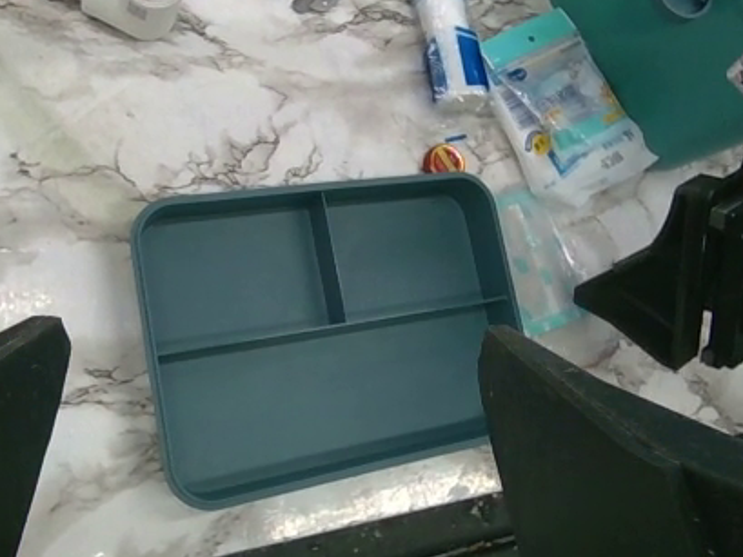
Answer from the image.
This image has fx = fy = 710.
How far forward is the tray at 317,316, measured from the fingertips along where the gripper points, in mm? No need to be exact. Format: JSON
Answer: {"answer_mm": 152}
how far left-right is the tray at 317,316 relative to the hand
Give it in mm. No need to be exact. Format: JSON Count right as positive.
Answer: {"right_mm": 19}
